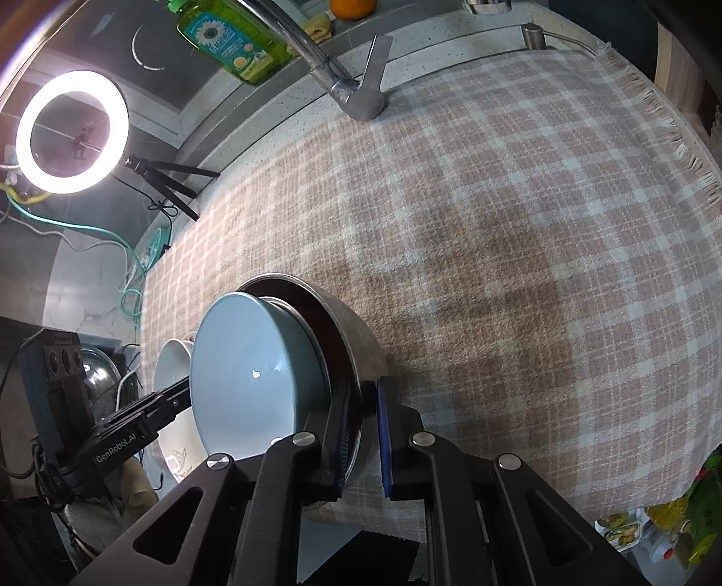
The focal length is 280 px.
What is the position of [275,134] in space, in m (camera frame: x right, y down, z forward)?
(-0.156, -0.319, 0.404)

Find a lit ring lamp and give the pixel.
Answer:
(72, 131)

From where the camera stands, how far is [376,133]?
0.24m

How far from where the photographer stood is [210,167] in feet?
1.51

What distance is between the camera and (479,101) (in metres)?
0.19

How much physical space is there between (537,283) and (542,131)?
137 mm

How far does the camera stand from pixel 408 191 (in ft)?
0.69

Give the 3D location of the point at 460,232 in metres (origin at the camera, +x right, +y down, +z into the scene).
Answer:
(0.071, -0.058, 0.186)

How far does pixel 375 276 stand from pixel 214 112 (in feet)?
1.81

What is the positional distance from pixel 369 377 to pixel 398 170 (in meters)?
0.18

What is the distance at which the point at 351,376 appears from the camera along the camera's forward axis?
0.12 m

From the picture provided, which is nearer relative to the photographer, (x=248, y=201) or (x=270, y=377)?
(x=270, y=377)

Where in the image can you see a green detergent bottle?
(230,40)

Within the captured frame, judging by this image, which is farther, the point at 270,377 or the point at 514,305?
the point at 514,305

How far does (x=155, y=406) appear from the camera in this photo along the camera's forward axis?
0.14 metres

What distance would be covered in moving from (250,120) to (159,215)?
0.38 metres

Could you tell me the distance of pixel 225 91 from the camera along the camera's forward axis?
1.280 ft

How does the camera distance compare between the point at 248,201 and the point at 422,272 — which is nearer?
the point at 422,272

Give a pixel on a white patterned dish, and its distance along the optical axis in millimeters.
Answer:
(180, 444), 278 millimeters

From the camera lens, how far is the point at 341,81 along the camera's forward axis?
0.748ft
